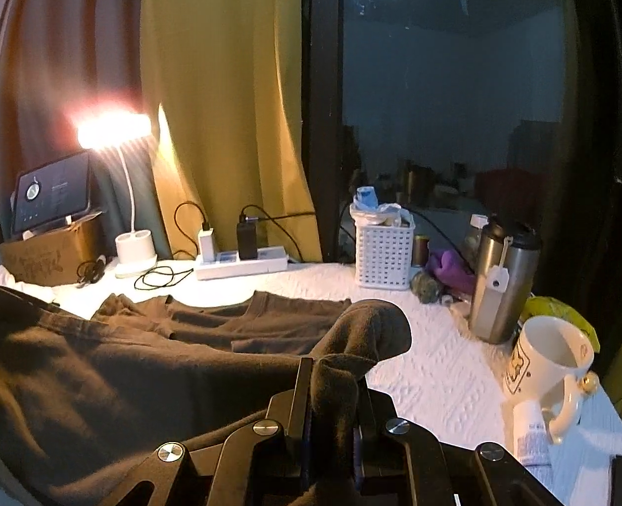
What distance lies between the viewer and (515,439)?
20.6 centimetres

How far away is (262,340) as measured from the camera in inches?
14.73

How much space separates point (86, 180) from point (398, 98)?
2.307 feet

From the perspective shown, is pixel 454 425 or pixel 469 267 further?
pixel 469 267

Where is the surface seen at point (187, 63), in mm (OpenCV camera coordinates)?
(-229, -355, 454)

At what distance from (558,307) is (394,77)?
19.96 inches

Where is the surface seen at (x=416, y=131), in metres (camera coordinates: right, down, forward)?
(0.204, -0.249, 0.556)

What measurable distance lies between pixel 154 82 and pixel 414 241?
23.23 inches

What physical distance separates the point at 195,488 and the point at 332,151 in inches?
23.16

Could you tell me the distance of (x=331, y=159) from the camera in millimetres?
584

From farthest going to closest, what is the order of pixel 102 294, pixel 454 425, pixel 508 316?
1. pixel 102 294
2. pixel 508 316
3. pixel 454 425

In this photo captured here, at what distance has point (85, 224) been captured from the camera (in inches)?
22.53

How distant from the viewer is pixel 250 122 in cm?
54.7

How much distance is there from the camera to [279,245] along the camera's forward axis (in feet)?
2.120

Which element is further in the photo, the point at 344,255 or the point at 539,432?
the point at 344,255

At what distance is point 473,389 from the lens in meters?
0.294

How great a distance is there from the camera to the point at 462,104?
53.0 centimetres
